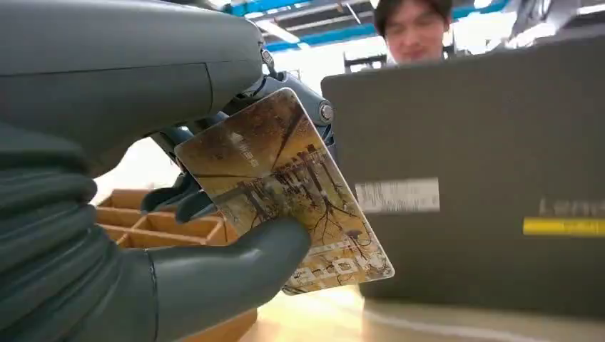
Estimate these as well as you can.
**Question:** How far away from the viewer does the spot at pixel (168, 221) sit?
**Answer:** The camera is 14.4 inches from the spot at pixel (168, 221).

